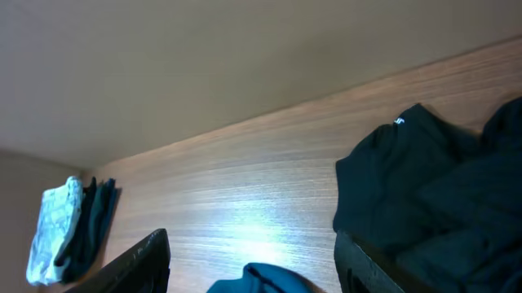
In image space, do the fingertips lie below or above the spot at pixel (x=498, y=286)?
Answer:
The fingertips appear above the spot at pixel (x=498, y=286) in the image.
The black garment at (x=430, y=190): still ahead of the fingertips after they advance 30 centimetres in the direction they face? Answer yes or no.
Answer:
No
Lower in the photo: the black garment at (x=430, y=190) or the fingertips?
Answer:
The fingertips are lower in the photo.
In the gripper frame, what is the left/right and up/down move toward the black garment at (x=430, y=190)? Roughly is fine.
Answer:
In the gripper's own frame, pointing the fingers straight at the black garment at (x=430, y=190) calls for a shift of 6 inches to the right and 3 inches down.
